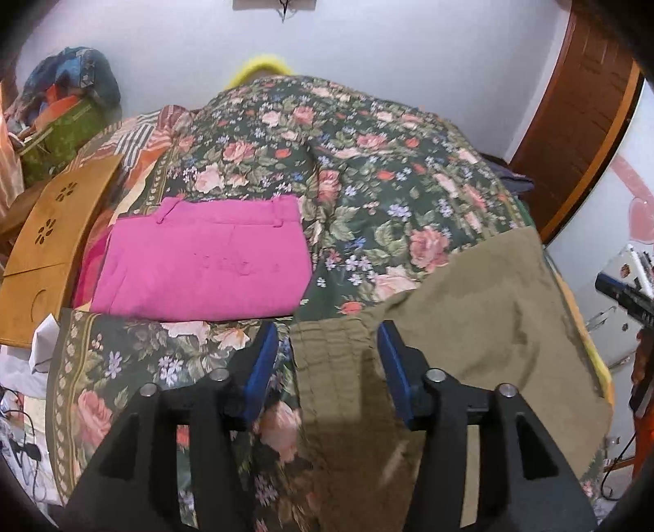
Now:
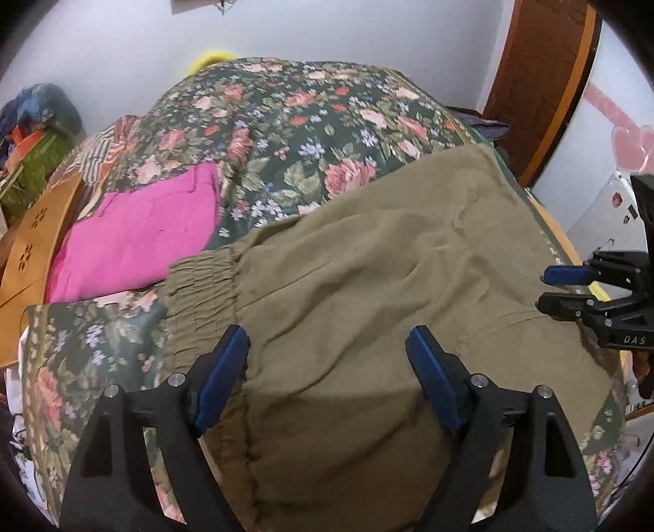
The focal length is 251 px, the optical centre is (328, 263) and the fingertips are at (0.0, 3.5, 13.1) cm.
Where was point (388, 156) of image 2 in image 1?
[460, 229]
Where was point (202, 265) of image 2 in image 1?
[335, 338]
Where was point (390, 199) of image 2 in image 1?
[472, 279]
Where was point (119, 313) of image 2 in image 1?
[199, 349]
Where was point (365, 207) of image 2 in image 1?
[453, 285]
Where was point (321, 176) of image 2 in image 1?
[407, 241]
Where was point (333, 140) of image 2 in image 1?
[416, 204]
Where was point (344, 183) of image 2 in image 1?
[425, 250]
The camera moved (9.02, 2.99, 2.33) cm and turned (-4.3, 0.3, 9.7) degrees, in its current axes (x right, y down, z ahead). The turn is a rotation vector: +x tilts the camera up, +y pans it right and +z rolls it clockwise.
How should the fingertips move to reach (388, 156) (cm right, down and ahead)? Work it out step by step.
In image 1: (460, 229)
Lens distortion: too large to triangulate
Depth by eye ≈ 27.4 cm
Right of the camera ≈ 7.2 cm
Down from the camera ≈ -12.7 cm
From the fingertips = (right, down, depth) - fingertips = (7.2, -12.7, 27.4) - (0.0, 3.5, 13.1) = (7.2, -16.2, 14.3) cm
Between the fingers? no
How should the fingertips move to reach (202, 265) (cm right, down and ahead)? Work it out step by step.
In image 1: (335, 338)
Lens distortion: too large to triangulate
Depth by eye ≈ 15.4 cm
Right of the camera ≈ -8.4 cm
Down from the camera ≈ 0.1 cm
From the fingertips = (right, down, depth) - fingertips = (-8.4, 0.1, 15.4) - (0.0, 3.5, 13.1) = (-8.4, -3.4, 2.3) cm
Between the fingers? no
